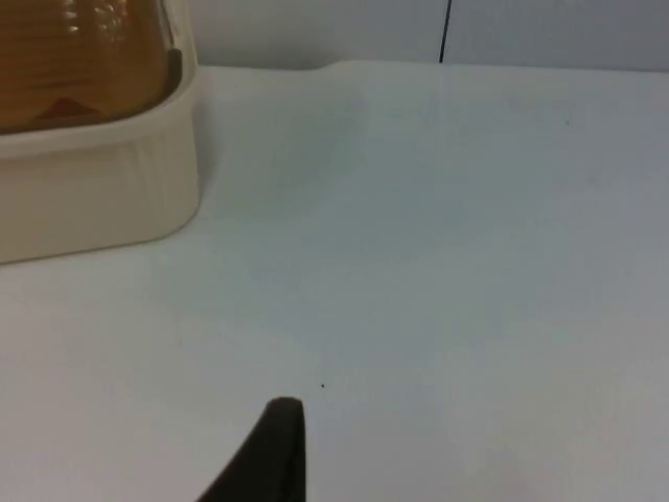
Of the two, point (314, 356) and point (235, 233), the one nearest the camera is point (314, 356).
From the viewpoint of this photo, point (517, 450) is forty-two centimetres away.
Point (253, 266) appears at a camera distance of fifty-three centimetres.
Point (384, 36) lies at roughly seventy-four centimetres from the camera.
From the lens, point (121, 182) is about forty-eight centimetres away.
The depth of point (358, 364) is forty-six centimetres.
